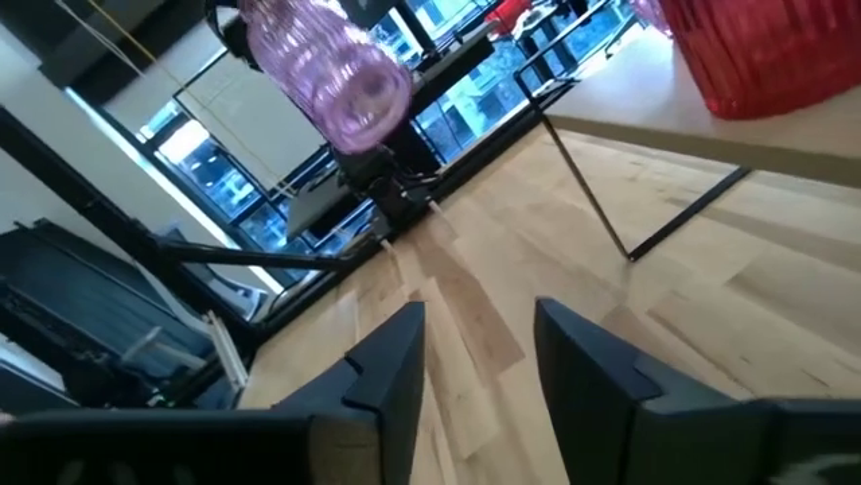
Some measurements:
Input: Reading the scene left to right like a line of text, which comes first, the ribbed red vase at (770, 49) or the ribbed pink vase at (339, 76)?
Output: the ribbed pink vase
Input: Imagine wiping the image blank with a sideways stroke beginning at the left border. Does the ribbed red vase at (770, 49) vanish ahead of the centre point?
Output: no
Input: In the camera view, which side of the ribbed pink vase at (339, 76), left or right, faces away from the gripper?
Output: left
